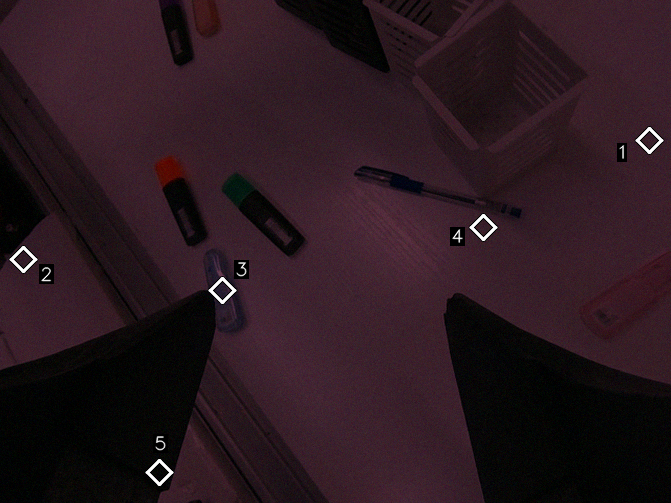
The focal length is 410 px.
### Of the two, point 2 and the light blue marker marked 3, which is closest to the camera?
The light blue marker marked 3.

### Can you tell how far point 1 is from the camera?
12.5 inches.

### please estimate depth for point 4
13.6 inches.

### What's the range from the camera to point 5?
4.2 inches.

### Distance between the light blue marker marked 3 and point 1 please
15.2 inches.

